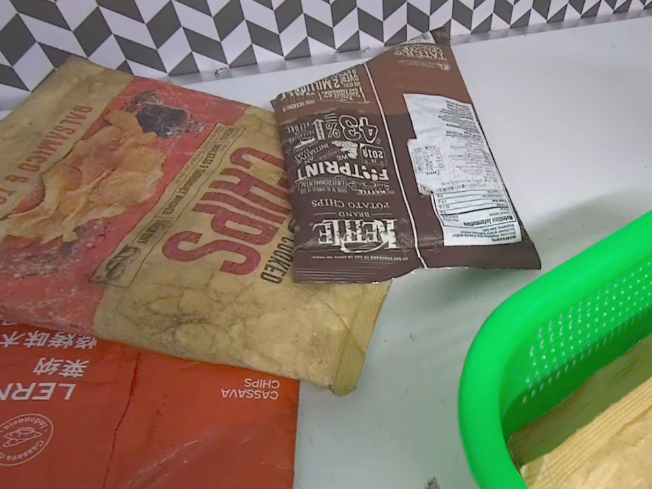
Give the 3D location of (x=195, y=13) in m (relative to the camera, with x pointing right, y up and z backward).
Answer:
(-0.093, 0.169, -0.441)

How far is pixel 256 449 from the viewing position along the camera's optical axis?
25.7 cm

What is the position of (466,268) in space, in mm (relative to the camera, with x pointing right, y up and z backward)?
(103, -16, -323)

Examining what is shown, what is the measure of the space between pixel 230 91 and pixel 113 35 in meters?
0.09

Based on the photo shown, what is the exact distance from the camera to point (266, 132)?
0.38m

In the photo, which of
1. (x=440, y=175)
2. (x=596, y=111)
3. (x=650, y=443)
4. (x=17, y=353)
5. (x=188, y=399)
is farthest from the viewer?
(x=596, y=111)

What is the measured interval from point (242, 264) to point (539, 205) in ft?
0.76

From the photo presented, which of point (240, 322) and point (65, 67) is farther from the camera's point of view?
point (65, 67)

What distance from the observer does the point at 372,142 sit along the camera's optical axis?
350mm

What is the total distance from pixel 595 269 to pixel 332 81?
26.2 centimetres

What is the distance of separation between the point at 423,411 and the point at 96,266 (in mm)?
201

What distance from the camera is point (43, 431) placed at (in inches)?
10.65

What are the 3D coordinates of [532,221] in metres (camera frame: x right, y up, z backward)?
(0.165, 0.019, -0.344)

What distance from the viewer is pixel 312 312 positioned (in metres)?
0.28

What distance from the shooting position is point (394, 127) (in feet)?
1.19

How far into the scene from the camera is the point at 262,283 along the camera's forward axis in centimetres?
28.9

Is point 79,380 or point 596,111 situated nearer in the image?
point 79,380

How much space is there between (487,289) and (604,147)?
195mm

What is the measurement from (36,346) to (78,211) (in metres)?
0.08

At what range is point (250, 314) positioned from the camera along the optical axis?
27.8cm

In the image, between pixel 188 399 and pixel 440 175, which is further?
pixel 440 175

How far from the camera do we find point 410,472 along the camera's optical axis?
25.2cm

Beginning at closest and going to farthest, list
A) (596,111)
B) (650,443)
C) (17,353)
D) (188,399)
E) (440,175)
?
(650,443) < (188,399) < (17,353) < (440,175) < (596,111)
